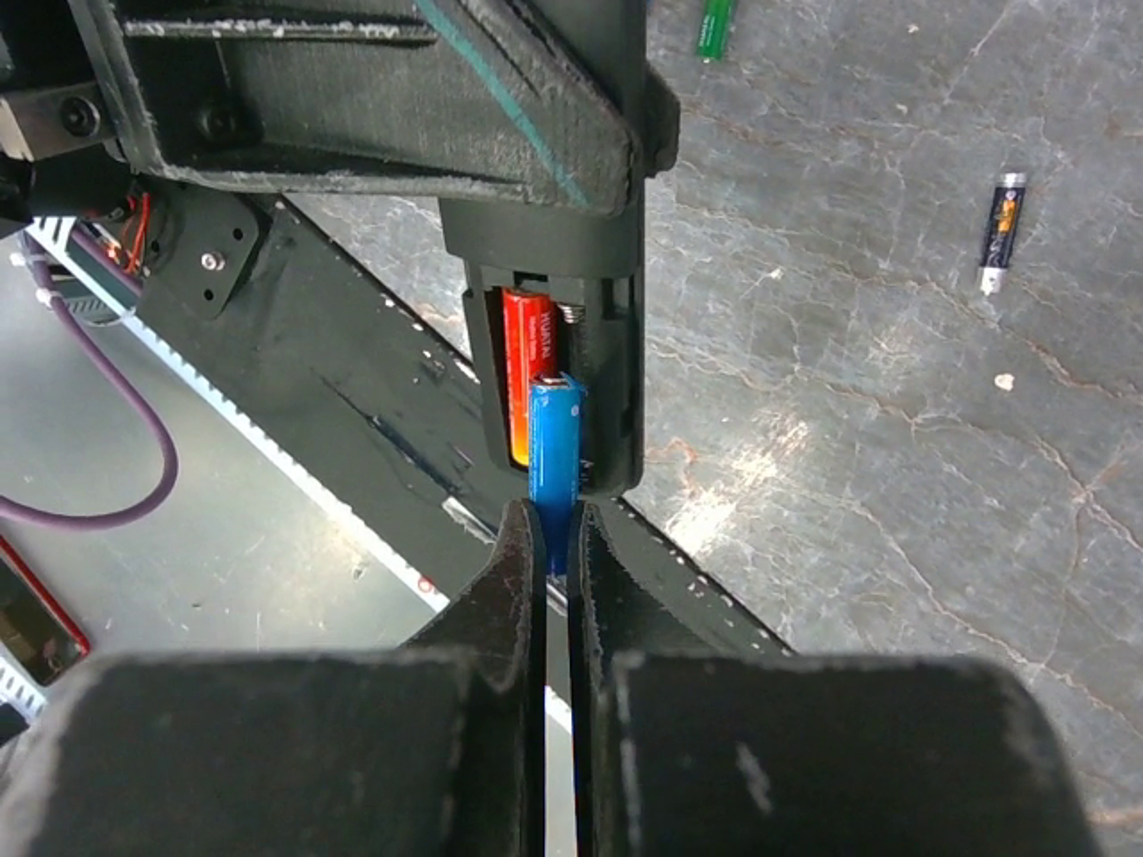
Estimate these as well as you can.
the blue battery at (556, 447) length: 4 centimetres.
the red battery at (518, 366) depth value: 14 centimetres.
